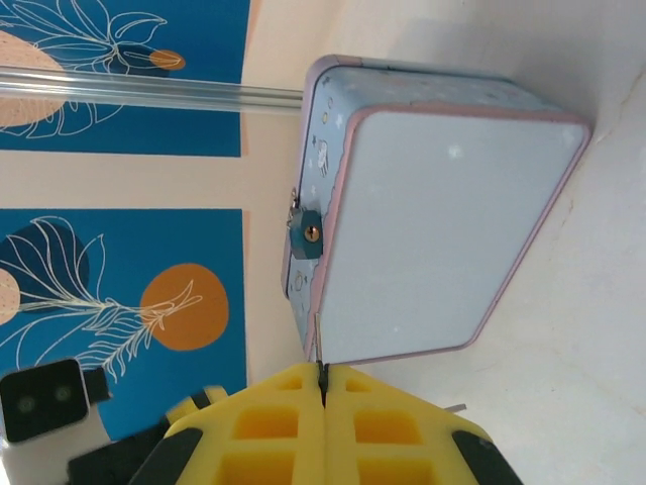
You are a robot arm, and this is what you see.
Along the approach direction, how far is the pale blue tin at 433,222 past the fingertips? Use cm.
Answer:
~11.4 centimetres
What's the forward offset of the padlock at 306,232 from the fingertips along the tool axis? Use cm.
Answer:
~11.5 centimetres
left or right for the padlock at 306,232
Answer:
Left
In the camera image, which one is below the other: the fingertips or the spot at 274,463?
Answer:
The spot at 274,463
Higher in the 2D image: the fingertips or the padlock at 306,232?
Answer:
The padlock at 306,232
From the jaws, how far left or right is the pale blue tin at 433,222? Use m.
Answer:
0.054 metres right
